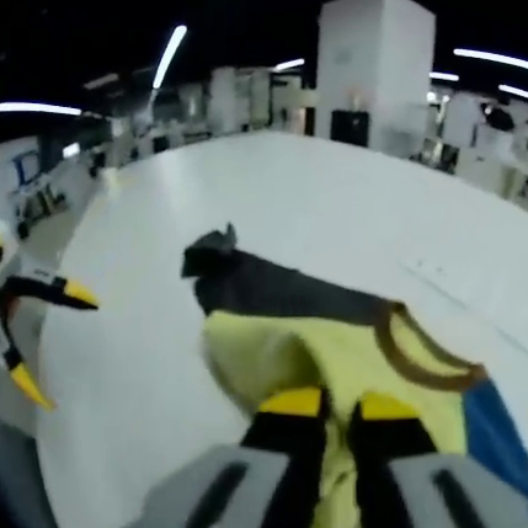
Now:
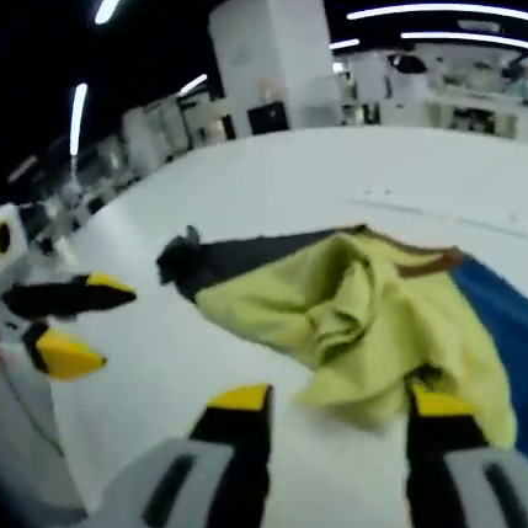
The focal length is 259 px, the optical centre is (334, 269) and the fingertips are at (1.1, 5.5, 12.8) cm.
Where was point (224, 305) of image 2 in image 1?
[231, 342]
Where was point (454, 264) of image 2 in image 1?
[473, 384]
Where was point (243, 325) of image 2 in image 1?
[240, 376]
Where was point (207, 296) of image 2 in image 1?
[218, 320]
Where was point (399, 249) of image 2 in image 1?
[427, 347]
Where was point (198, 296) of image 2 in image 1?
[212, 313]
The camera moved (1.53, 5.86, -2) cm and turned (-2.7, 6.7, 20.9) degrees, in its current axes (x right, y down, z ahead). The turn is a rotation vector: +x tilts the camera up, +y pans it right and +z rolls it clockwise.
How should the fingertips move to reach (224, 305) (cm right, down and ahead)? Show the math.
Match in image 1: (231, 342)
Lens distortion: too large to triangulate
Depth by eye ≈ 23.9 cm
Right of the camera ≈ -10.9 cm
Down from the camera ≈ 3.6 cm
From the fingertips = (right, down, depth) - fingertips = (-10.9, 3.6, 23.9) - (1.1, 5.5, 12.8) = (-12.0, -1.9, 11.1) cm
Between the fingers? no
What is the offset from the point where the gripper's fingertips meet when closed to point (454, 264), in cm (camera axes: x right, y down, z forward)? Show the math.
Match in image 1: (473, 384)
Lens distortion: too large to triangulate
Depth by eye ≈ 25.0 cm
Right of the camera ≈ 12.6 cm
Down from the camera ≈ -0.6 cm
From the fingertips = (right, down, depth) - fingertips = (12.6, -0.6, 25.0) - (1.1, 5.5, 12.8) = (11.5, -6.1, 12.2) cm
Between the fingers? no
